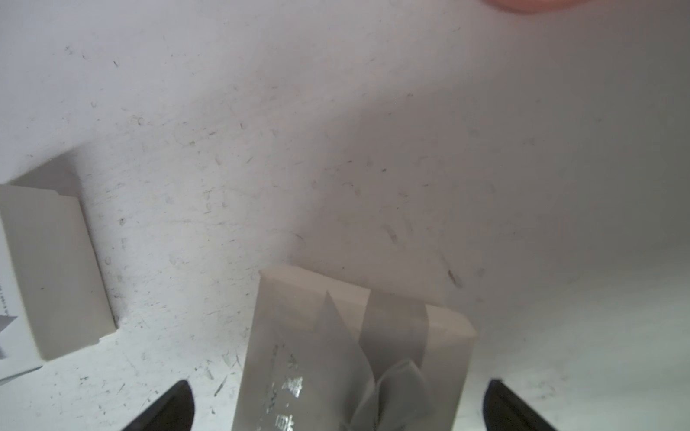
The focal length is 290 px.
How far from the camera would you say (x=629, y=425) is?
111 millimetres

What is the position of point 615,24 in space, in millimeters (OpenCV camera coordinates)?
(105, -69, 118)

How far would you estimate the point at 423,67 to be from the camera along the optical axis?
12.9 cm

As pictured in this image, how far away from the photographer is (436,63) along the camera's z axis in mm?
128

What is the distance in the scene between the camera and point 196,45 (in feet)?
0.49

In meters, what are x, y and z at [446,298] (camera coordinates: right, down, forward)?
(0.043, 0.033, 0.123)

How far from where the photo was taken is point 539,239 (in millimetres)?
119

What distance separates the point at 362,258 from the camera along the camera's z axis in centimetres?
12.9

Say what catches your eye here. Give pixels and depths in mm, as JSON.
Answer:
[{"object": "desk", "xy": [374, 130], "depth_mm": 131}]

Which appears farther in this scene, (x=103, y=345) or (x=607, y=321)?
(x=103, y=345)

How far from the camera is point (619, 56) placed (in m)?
0.12

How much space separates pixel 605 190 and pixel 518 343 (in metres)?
0.07

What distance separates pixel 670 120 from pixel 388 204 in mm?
108

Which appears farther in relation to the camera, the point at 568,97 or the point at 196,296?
the point at 196,296

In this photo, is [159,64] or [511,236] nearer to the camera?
[511,236]

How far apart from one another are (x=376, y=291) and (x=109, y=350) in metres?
0.14

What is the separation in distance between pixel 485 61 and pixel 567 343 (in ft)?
0.37

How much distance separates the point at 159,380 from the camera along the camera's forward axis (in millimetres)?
144
